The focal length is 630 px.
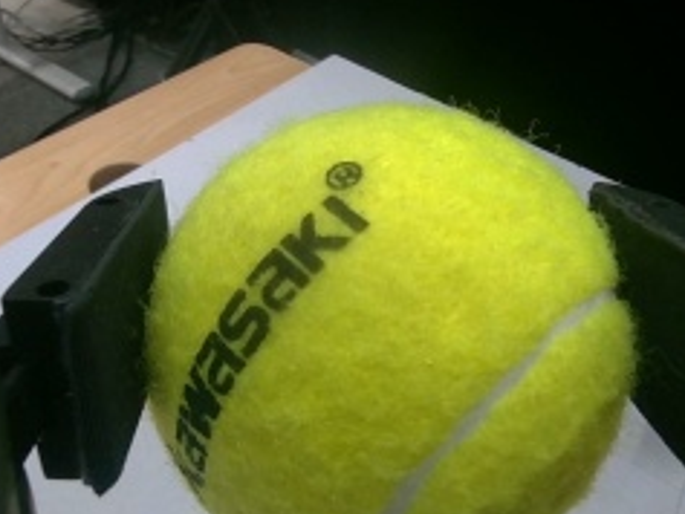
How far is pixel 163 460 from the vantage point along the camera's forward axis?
0.962ft

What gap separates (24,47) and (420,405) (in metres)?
2.061

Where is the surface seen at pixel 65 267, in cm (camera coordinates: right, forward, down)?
(-3.7, 8.3, 0.1)

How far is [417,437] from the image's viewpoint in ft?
0.230

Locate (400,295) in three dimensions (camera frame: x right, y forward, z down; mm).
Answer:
(7, 71, 4)

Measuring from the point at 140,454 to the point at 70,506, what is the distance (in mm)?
37

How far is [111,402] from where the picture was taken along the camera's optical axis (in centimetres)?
8.5

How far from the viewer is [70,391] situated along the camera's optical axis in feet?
0.258

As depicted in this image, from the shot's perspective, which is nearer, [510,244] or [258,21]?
[510,244]

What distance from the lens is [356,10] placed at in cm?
141.4

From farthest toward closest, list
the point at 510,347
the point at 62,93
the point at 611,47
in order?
the point at 62,93 → the point at 611,47 → the point at 510,347

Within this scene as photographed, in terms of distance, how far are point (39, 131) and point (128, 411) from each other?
5.619ft

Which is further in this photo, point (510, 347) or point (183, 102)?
point (183, 102)

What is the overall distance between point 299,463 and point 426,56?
134.1 cm

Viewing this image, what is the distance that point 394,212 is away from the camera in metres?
0.075

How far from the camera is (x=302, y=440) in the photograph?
0.238ft

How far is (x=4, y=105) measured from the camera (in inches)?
65.39

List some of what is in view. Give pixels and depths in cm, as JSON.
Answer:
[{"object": "ball", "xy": [388, 347], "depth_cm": 7.0}]
